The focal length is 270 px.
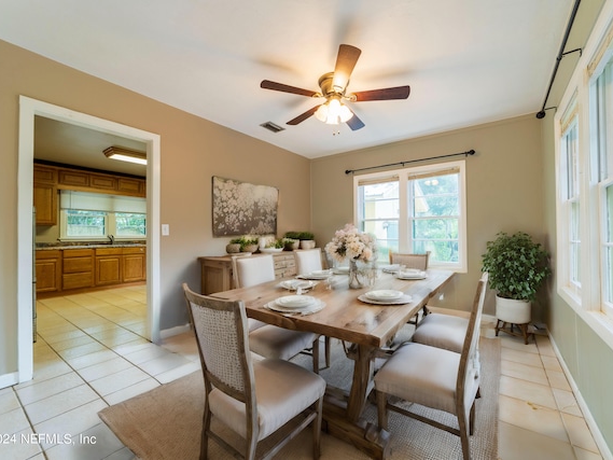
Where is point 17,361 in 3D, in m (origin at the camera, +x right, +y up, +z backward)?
(-2.25, -1.03, -2.24)

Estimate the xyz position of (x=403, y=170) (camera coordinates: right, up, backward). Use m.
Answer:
(1.53, 0.92, -4.08)

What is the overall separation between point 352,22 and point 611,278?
7.34ft

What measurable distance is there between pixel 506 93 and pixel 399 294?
8.48 ft

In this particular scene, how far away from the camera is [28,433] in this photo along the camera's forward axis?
1.70m

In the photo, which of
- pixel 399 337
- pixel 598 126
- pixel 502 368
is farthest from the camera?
pixel 399 337

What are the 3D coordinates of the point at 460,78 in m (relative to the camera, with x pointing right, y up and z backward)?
(1.47, 1.44, -2.45)

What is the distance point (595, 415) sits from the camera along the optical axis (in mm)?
1448

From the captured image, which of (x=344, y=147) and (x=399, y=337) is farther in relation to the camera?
(x=344, y=147)

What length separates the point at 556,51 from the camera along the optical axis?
2.02m

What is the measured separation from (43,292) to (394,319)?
20.6ft

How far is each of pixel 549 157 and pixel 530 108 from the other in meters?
0.77

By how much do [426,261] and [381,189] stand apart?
1819mm

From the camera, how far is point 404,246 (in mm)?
4109

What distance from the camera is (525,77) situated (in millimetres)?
2389

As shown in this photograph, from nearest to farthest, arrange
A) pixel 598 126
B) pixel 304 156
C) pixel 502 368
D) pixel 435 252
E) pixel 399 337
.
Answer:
pixel 598 126
pixel 502 368
pixel 399 337
pixel 435 252
pixel 304 156

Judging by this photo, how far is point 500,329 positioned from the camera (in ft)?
9.44

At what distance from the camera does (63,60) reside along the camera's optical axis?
7.97 feet

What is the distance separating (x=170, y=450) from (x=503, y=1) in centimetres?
330

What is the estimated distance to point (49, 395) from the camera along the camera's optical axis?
2067mm

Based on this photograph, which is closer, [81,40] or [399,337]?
[81,40]

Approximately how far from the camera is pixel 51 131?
12.6 ft

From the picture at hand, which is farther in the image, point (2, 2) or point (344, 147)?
point (344, 147)
